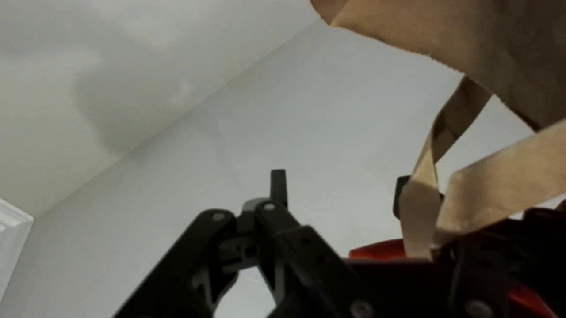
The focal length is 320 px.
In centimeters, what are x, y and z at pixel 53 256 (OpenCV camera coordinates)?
(-63.7, 26.6, 89.4)

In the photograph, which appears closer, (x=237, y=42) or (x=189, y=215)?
(x=189, y=215)

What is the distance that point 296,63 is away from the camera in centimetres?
95.5

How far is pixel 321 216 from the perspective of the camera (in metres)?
0.56

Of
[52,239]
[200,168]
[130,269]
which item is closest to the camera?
[130,269]

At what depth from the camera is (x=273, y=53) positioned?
1.08 metres

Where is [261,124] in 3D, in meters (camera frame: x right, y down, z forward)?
(-0.059, -0.092, 0.836)

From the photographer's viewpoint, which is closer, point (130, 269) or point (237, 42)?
point (130, 269)

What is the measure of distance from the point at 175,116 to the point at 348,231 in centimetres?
78.6

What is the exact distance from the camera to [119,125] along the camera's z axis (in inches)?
41.05

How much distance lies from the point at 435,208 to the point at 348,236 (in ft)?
1.29

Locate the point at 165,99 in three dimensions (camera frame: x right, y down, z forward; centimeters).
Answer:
(-38.6, -19.7, 105.2)

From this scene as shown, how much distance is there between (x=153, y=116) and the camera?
1.07m

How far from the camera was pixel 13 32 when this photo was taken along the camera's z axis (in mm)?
864

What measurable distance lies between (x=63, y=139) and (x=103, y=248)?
1.390 ft

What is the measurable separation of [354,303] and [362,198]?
1.598 ft

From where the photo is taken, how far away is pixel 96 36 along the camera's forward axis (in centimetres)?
91.9

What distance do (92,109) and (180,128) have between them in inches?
10.45

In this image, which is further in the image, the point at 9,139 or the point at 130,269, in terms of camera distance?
the point at 9,139

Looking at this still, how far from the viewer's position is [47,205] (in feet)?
3.59

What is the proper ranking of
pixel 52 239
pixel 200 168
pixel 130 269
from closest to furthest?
pixel 130 269, pixel 200 168, pixel 52 239

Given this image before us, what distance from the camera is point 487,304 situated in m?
0.07

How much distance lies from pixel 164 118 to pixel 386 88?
726 mm
